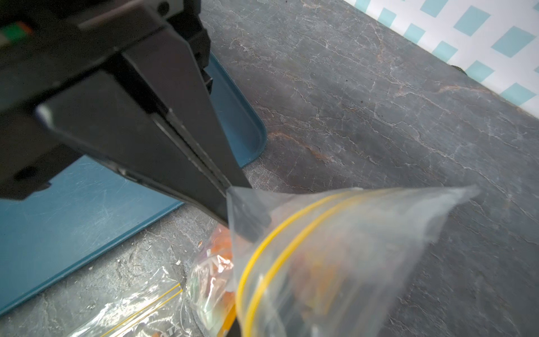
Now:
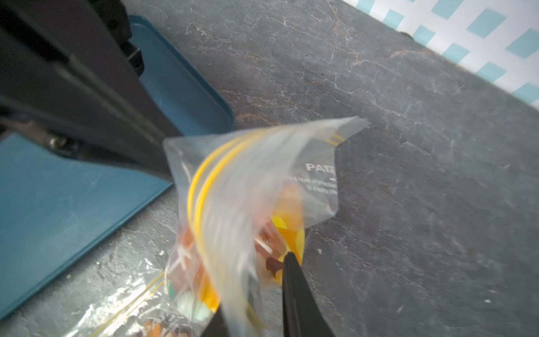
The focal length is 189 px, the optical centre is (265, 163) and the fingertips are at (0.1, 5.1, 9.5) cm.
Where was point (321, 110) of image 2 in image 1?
[357, 139]
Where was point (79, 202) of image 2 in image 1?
[112, 197]
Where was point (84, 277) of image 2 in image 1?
[104, 271]
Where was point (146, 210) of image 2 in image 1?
[170, 216]
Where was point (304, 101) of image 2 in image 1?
[340, 128]
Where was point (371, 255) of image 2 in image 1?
[401, 312]
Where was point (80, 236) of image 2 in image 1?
[107, 231]
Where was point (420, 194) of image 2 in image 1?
[466, 251]
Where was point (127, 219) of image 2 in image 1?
[151, 222]
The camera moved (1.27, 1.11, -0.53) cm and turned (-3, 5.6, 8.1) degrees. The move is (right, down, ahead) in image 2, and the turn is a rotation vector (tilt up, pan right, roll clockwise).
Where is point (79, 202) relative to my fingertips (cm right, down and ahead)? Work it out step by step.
In image 1: (112, 197)
Lens distortion: small
Corrected for the turn = (112, 197) rotated by (3, -5.6, -8.1) degrees = (87, 214)
Shift in y = 214 - 202 = 12 px
Pixels from centre = 214 - 163 = 51 px
Depth = (focal length · move down - pixels from centre · move ahead) / shift = (189 · 1.11 - 51 · (-0.53)) / 12 = (209.79 - (-27.03)) / 12 = 236.82 / 12 = 19.7 cm
Right of the camera ≈ -19.4 cm
Down from the camera ≈ 3.9 cm
Offset = (right, down, depth) - fingertips = (-19.4, 3.9, 19.7) - (0.1, 5.1, 9.5) = (-19.5, -1.2, 10.2) cm
Between the fingers? no
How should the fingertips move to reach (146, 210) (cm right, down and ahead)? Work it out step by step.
In image 1: (170, 216)
Lens distortion: small, but non-square pixels can throw off triangulation
Estimated depth ≈ 20.3 cm
Right of the camera ≈ -12.8 cm
Down from the camera ≈ 4.7 cm
Offset = (right, down, depth) - fingertips = (-12.8, 4.7, 20.3) - (0.1, 5.1, 9.5) = (-12.9, -0.4, 10.8) cm
Between the fingers? no
